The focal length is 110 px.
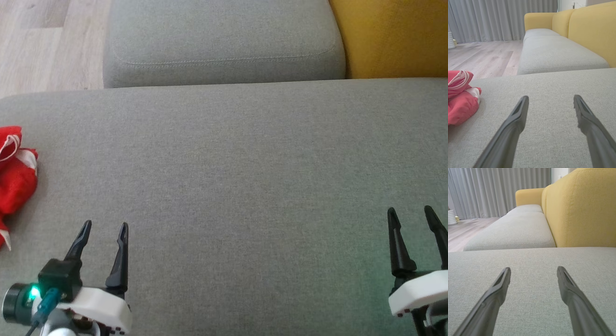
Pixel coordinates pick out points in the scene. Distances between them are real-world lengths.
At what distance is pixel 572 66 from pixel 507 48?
236.6 centimetres

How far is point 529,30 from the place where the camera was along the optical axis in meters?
2.38

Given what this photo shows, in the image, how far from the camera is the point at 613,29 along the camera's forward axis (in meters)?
0.64

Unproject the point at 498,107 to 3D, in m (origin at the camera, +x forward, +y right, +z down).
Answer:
(0.298, -0.082, 0.058)

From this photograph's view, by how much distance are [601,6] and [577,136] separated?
3.310 feet

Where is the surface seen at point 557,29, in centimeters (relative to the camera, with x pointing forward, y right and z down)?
(205.0, 46.7, -99.2)

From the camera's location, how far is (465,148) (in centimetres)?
21.4

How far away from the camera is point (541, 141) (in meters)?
0.20

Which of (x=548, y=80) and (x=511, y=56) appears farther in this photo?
(x=511, y=56)

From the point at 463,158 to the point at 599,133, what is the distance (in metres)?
0.23

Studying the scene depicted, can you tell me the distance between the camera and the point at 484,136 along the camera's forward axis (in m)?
0.23

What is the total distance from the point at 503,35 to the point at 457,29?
4.133 ft

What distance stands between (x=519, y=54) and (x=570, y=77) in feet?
6.27

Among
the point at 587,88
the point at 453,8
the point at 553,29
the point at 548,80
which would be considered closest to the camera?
the point at 587,88

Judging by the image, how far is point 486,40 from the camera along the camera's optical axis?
3.70 metres

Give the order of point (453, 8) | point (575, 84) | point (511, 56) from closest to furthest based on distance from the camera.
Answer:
point (575, 84), point (511, 56), point (453, 8)

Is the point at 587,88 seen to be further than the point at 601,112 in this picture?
Yes

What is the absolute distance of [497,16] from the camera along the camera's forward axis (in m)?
3.41

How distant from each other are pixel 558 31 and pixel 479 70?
1432 millimetres

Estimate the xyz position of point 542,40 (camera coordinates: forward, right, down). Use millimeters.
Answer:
(1142, 109, -430)

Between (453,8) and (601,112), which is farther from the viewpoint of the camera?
(453,8)

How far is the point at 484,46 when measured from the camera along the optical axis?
9.970 ft

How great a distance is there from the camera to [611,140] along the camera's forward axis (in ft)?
0.18
